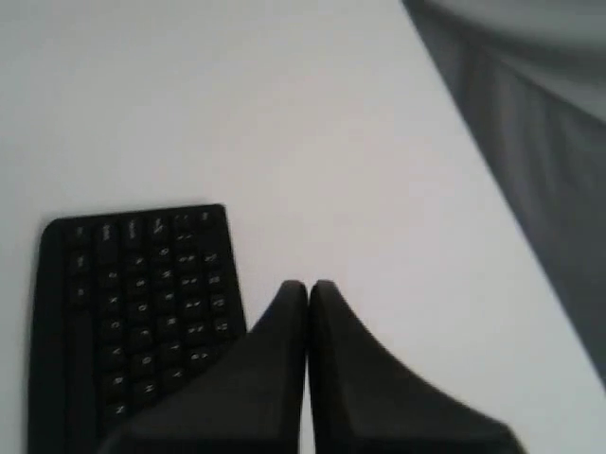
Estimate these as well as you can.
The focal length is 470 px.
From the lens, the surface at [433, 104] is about 60.9 centimetres away.
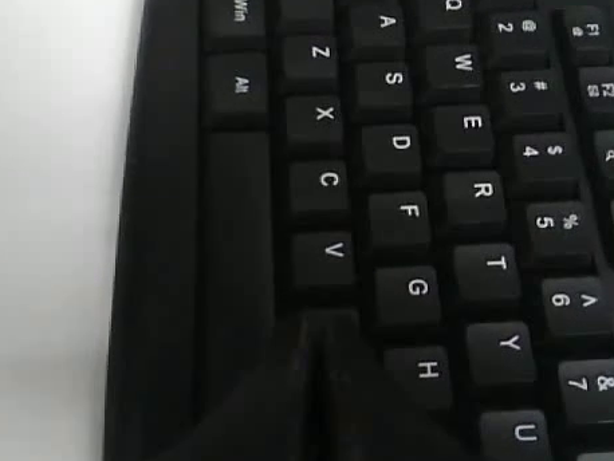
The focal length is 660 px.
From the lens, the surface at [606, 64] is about 17.8 centimetres away.
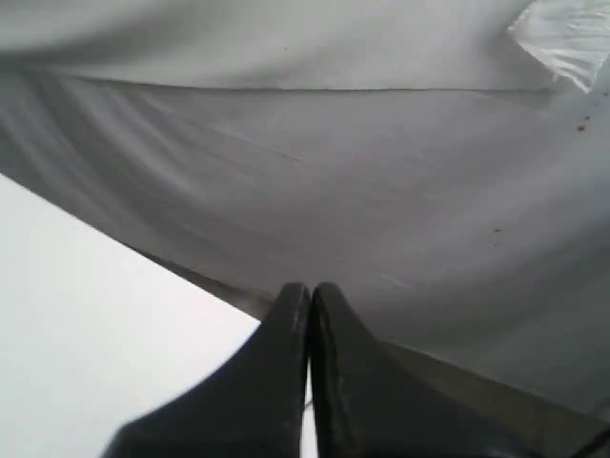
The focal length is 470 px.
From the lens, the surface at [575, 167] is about 82.2 centimetres away.
